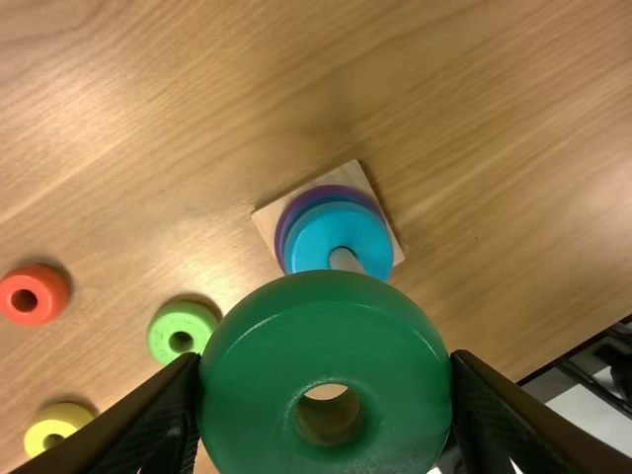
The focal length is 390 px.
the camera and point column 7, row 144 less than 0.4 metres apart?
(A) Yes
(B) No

(A) Yes

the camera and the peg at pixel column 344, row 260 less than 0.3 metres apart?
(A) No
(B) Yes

(B) Yes

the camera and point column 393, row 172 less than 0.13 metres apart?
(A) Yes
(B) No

(B) No

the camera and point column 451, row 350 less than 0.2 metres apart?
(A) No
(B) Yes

(A) No

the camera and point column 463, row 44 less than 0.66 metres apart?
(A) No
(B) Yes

(B) Yes

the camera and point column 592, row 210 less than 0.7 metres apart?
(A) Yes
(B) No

(A) Yes

